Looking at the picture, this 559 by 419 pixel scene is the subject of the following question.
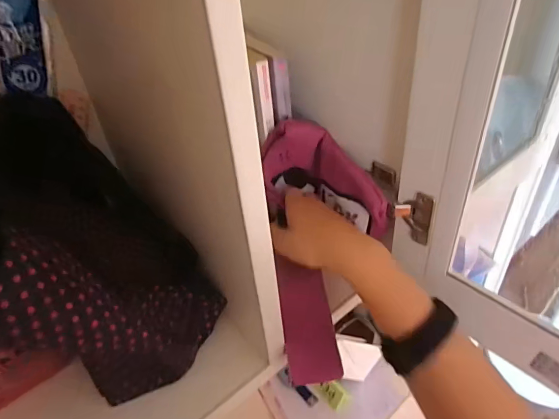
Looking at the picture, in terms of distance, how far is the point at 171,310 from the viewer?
357 mm

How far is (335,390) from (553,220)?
1805 millimetres

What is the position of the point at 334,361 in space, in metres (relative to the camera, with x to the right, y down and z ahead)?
(0.055, 0.152, 0.385)

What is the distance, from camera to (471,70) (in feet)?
0.902

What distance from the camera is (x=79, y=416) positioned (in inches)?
23.91

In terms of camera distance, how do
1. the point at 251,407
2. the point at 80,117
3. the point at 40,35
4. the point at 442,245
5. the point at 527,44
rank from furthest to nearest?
the point at 527,44, the point at 251,407, the point at 80,117, the point at 40,35, the point at 442,245

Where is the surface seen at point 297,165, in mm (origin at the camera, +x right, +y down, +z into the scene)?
(22, -51, 460)

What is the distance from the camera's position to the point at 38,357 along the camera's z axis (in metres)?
0.368

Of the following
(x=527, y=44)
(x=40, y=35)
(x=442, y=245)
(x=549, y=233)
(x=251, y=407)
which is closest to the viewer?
(x=442, y=245)

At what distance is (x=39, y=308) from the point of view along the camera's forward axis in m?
0.236

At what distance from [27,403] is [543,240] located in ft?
7.418

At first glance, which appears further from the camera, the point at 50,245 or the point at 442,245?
the point at 442,245

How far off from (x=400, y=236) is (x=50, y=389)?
521 millimetres

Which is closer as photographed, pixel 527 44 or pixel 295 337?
pixel 295 337

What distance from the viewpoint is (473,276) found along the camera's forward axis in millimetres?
795

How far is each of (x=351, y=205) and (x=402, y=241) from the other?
0.069 metres

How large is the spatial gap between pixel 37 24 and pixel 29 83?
0.058 metres

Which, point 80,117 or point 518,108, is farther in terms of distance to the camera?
point 518,108

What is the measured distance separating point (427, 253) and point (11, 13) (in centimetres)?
46.2

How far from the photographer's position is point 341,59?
0.443m

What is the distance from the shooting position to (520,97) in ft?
3.327

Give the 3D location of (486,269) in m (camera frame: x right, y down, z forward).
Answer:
(0.433, 0.126, 0.778)

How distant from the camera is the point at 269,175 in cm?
45.0
